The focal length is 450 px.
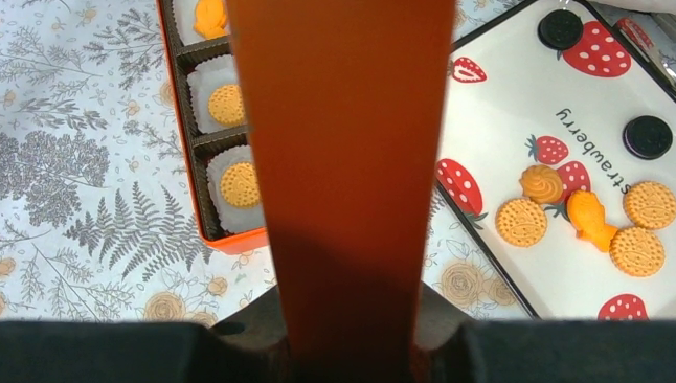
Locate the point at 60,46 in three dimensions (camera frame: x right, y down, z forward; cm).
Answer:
(-32.2, -16.8, 53.2)

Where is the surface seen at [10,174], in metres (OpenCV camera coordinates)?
(-0.349, -0.018, 0.492)

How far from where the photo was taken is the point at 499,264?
0.432 metres

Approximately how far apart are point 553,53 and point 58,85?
0.558 metres

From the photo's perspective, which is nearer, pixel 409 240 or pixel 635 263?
pixel 409 240

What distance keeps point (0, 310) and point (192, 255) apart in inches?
7.64

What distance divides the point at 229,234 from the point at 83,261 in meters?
0.152

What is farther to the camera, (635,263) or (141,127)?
(141,127)

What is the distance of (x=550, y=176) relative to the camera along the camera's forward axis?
0.450 metres

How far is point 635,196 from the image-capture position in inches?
17.25

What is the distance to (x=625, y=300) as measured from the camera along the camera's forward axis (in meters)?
0.420

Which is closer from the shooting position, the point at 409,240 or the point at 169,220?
the point at 409,240

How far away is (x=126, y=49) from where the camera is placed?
526mm

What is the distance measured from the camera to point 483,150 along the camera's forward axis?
46.8 centimetres

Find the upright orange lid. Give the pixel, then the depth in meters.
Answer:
(347, 120), 0.052 meters

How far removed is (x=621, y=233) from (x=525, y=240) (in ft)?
0.306

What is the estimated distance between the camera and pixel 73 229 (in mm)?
471

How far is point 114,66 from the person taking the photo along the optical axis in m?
0.521

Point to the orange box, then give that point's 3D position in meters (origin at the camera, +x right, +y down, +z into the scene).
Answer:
[240,243], at (-0.091, 0.048, 0.425)
